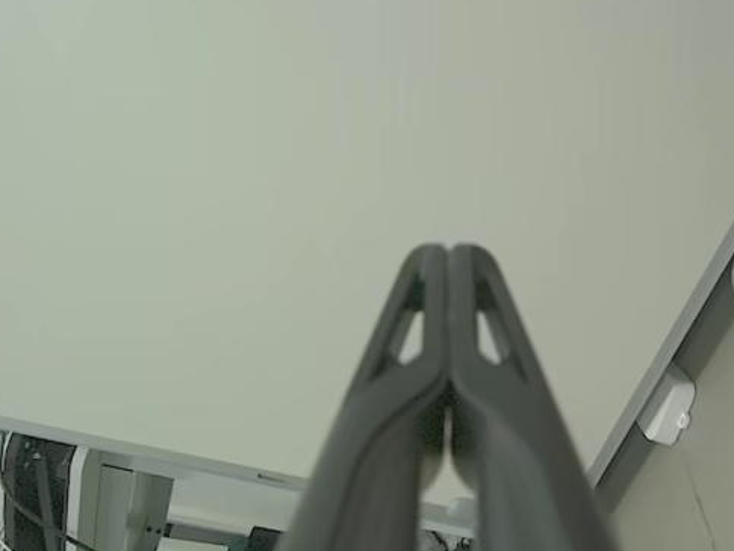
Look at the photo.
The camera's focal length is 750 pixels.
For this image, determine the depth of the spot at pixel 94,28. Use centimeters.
The depth is 69.6 cm.
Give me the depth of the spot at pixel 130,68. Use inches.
The spot at pixel 130,68 sits about 28.2 in away.
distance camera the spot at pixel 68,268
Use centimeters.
Looks like 84.9 cm.
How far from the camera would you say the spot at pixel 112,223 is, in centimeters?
81.4 cm or so.
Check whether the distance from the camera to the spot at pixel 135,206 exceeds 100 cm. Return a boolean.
False
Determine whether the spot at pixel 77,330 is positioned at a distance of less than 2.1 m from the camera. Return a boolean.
True
